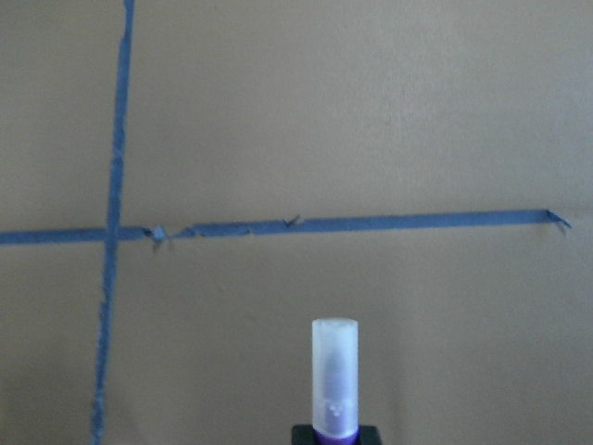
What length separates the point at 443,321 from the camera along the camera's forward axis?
11.13 inches

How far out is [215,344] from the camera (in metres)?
0.287

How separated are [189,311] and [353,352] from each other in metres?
0.168

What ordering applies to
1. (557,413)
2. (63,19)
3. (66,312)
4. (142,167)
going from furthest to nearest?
(63,19)
(142,167)
(66,312)
(557,413)

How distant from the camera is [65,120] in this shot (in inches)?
13.33

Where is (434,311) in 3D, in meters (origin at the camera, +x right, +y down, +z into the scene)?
(0.091, 0.060, 0.285)

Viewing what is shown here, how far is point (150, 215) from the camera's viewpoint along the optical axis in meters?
0.313

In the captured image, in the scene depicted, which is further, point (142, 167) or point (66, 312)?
point (142, 167)

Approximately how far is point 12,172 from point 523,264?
0.380 meters

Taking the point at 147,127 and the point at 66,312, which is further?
the point at 147,127

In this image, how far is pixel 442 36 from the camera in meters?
0.337

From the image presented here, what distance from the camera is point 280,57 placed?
0.342 meters

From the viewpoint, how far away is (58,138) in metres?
0.335

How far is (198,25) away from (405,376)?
312 mm

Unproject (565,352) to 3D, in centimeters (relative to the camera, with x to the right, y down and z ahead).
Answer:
(17.1, 8.4, 27.3)

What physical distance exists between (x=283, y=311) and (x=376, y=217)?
0.092m

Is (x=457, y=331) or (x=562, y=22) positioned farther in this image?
(x=562, y=22)

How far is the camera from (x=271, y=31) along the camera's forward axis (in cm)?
34.8

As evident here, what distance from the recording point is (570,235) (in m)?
0.292

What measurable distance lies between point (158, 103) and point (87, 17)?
0.359 feet

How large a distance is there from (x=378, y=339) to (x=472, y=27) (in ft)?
0.829

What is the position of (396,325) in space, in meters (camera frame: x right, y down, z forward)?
(0.065, 0.069, 0.284)

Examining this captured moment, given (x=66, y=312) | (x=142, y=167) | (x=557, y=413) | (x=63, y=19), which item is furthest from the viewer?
(x=63, y=19)
